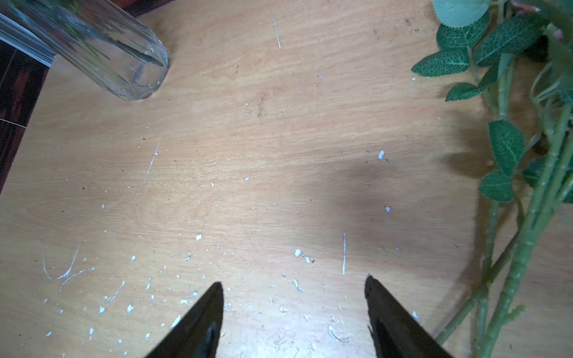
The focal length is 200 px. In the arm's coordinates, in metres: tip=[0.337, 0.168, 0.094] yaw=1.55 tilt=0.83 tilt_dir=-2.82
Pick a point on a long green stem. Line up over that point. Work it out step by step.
Long green stem: pixel (512, 279)
Going straight down, the gripper lands at: (325, 271)
Offset right in the image ≈ 0.114 m
Offset up in the image ≈ 0.003 m
Image right, in the arm's axes = (cos(yaw), sin(yaw)) = (cos(1.55), sin(1.55)) = (0.021, 1.000)
Image up, in the arm's axes = (-sin(yaw), cos(yaw)) = (-1.000, 0.021)
Move = offset right * image right + offset up * image up = 0.114 * (0.021, 1.000) + 0.003 * (-1.000, 0.021) = (-0.001, 0.114) m
New position = tip + move = (0.337, 0.168) + (-0.001, 0.114) = (0.336, 0.282) m
Distance to move = sqrt((-0.001)^2 + 0.114^2) = 0.114 m
Already lined up (within 0.02 m)? 0.114 >= 0.02, so no
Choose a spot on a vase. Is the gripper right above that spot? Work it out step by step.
Vase: pixel (114, 49)
Going straight down, the gripper lands at: (325, 271)
Offset right in the image ≈ -0.260 m
Offset up in the image ≈ 0.251 m
Image right, in the arm's axes = (cos(yaw), sin(yaw)) = (cos(1.55), sin(1.55)) = (0.021, 1.000)
Image up, in the arm's axes = (-sin(yaw), cos(yaw)) = (-1.000, 0.021)
Move = offset right * image right + offset up * image up = -0.260 * (0.021, 1.000) + 0.251 * (-1.000, 0.021) = (-0.256, -0.255) m
New position = tip + move = (0.337, 0.168) + (-0.256, -0.255) = (0.081, -0.087) m
Distance to move = sqrt((-0.256)^2 + (-0.255)^2) = 0.361 m
Lined up (within 0.02 m)? 0.361 >= 0.02, so no
